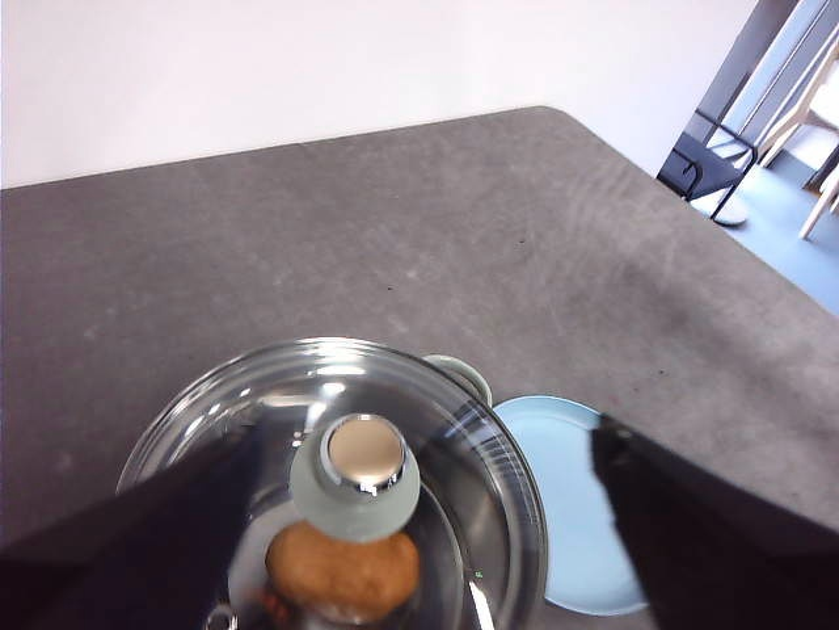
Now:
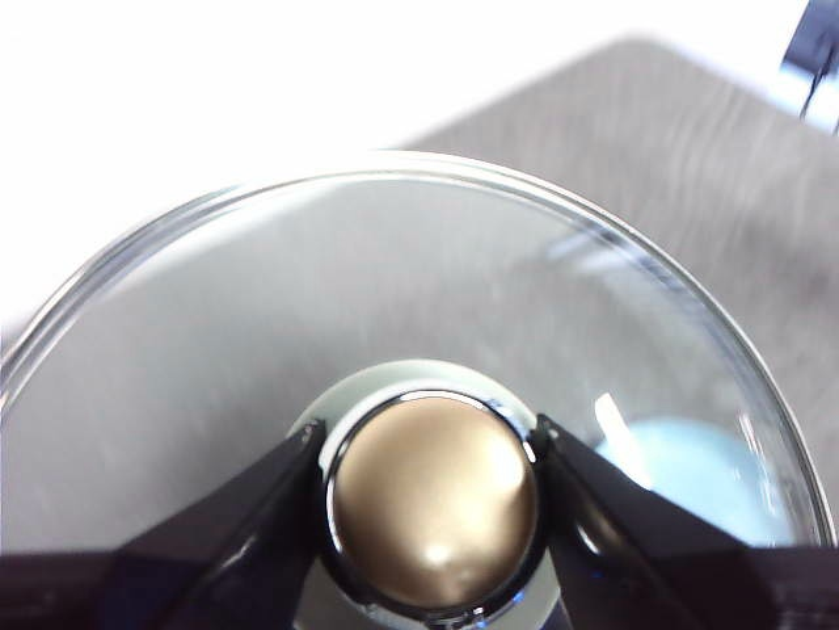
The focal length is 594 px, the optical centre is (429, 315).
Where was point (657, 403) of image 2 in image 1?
[544, 387]
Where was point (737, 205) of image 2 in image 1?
[620, 250]
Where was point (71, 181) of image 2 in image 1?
[7, 70]
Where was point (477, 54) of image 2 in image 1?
[419, 80]
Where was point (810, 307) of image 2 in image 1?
[672, 336]
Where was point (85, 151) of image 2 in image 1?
[32, 44]
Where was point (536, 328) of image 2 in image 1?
[445, 311]
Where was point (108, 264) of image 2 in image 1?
moved
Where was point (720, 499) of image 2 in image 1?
hidden
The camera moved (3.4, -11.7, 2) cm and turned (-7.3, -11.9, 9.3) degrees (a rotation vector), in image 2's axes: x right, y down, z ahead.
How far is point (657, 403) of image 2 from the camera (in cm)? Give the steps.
Match in image 1: (544, 387)
Lens distortion: small
With the camera's turn undone = (544, 387) rotated by (7.3, 11.9, -9.3) degrees = (683, 282)
Disparity in y = 282 - 403 = -121 px
Pixels from centre = 282 - 315 = -33 px
Depth = (focal length * move down - pixels from centre * move ahead) / disparity = (594 * (-11.7) - (-33) * 2) / (-121) = (-6949.8 - (-66)) / (-121) = -6883.8 / (-121) = 56.9 cm
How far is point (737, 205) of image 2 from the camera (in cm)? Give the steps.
Match in image 1: (620, 250)
Lens distortion: small
With the camera's turn undone = (620, 250) rotated by (7.3, 11.9, -9.3) degrees = (754, 117)
Disparity in y = 117 - 205 = -88 px
Pixels from centre = 117 - 315 = -198 px
Depth = (focal length * move down - pixels from centre * move ahead) / disparity = (594 * (-11.7) - (-198) * 2) / (-88) = (-6949.8 - (-396)) / (-88) = -6553.8 / (-88) = 74.5 cm
